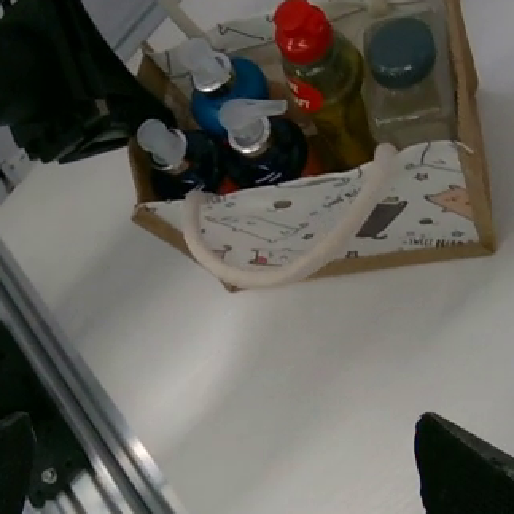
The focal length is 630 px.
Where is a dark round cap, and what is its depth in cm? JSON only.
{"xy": [401, 53], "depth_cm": 32.6}
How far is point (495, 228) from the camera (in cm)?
46.5
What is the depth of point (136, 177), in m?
0.418
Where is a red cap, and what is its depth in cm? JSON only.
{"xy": [303, 23], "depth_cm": 32.7}
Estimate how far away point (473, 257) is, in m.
0.465
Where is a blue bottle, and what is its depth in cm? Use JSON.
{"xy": [221, 78], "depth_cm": 39.0}
